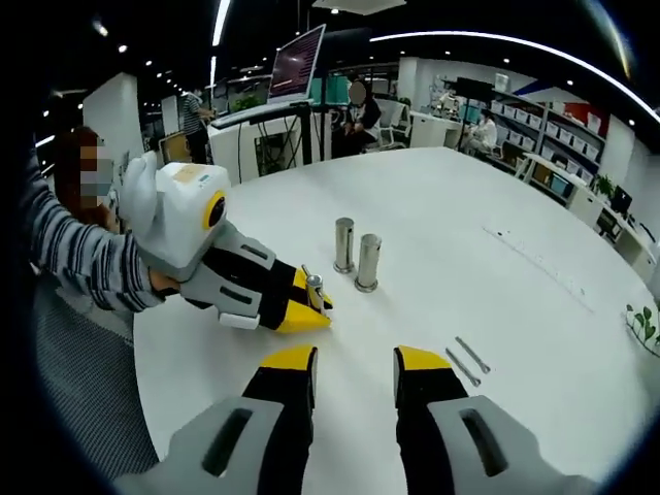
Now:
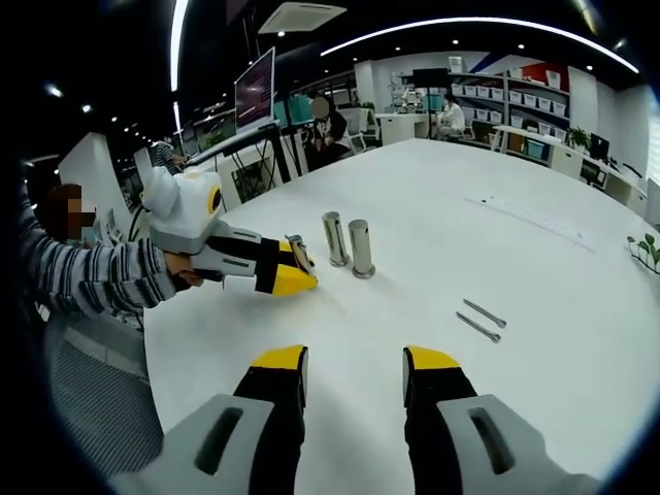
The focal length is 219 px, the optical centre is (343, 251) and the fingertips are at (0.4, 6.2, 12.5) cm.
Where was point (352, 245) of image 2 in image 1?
[360, 257]
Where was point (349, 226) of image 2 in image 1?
[361, 238]
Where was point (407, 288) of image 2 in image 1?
[405, 311]
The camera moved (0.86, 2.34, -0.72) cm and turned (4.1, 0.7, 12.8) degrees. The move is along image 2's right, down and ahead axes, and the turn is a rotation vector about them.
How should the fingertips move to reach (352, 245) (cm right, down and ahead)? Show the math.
Match in image 1: (360, 257)
Lens distortion: small
Without the rotation = (360, 257) rotated by (-4.1, -0.7, -12.8) degrees = (360, 269)
Parallax in y = 269 − 245 = 24 px
Pixels from centre = 269 − 251 = 18 px
Depth = (focal length × move down − pixels from centre × move ahead) / parallax = (219 × 2.34 − 18 × (-0.72)) / 24 = (512.46 − (-12.96)) / 24 = 525.42 / 24 = 21.9 cm
Right of the camera = (x − centre x) × depth / focal length = (352 − 343) × 21.9 / 219 = 0.9 cm
Down from the camera = (y − centre y) × depth / focal length = (245 − 251) × 21.9 / 219 = -0.6 cm
Offset = (right, down, depth) − fingertips = (0.9, -0.6, 21.9) − (0.4, 6.2, 12.5) = (0.5, -6.8, 9.4) cm
Would the fingertips close on that exact spot? no
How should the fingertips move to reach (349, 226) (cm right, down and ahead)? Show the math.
Match in image 1: (361, 238)
Lens distortion: small
Without the rotation = (361, 238) rotated by (-4.1, -0.7, -12.8) degrees = (357, 250)
Parallax in y = 250 − 226 = 24 px
Pixels from centre = 250 − 251 = -1 px
Depth = (focal length × move down − pixels from centre × move ahead) / parallax = (219 × 2.34 − (-1) × (-0.72)) / 24 = (512.46 − 0.72) / 24 = 511.74 / 24 = 21.3 cm
Right of the camera = (x − centre x) × depth / focal length = (349 − 343) × 21.3 / 219 = 0.6 cm
Down from the camera = (y − centre y) × depth / focal length = (226 − 251) × 21.3 / 219 = -2.4 cm
Offset = (right, down, depth) − fingertips = (0.6, -2.4, 21.3) − (0.4, 6.2, 12.5) = (0.2, -8.6, 8.8) cm
Would the fingertips close on that exact spot? no
